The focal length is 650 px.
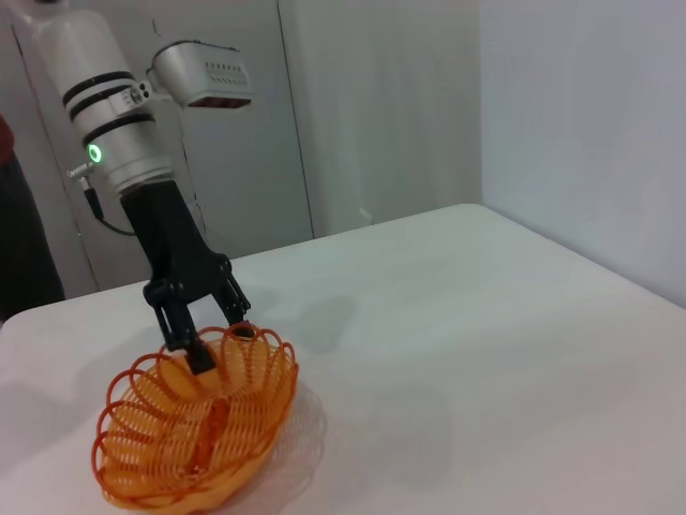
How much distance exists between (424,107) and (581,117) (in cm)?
59.9

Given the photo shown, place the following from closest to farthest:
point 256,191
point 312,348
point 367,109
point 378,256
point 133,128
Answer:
point 133,128 < point 312,348 < point 378,256 < point 367,109 < point 256,191

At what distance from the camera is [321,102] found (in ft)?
5.810

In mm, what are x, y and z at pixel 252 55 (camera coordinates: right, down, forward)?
(-283, -590, 1885)

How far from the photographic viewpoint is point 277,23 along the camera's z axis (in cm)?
188.0

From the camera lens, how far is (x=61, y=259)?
6.072 ft

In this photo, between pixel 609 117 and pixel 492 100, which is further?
pixel 492 100

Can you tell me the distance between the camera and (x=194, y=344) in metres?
0.479

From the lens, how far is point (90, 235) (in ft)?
6.084

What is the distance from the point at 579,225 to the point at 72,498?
0.555 metres

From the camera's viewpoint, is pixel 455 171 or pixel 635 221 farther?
pixel 455 171

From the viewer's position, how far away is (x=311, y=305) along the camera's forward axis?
67.7cm

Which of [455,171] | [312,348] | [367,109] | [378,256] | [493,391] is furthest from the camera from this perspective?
[367,109]

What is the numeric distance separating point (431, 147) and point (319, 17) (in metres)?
0.563

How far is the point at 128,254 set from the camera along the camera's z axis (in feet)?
6.299

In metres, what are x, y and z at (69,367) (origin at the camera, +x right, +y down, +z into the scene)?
(-0.262, 0.101, 0.610)

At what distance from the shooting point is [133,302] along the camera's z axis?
72.0cm

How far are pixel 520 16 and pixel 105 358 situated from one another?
560mm

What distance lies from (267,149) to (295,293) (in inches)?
54.34

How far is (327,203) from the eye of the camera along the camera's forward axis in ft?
6.489

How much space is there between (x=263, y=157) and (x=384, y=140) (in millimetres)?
664

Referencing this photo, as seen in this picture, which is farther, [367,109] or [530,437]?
[367,109]

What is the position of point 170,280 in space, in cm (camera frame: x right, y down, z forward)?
(-13.0, 1.5, 47.2)
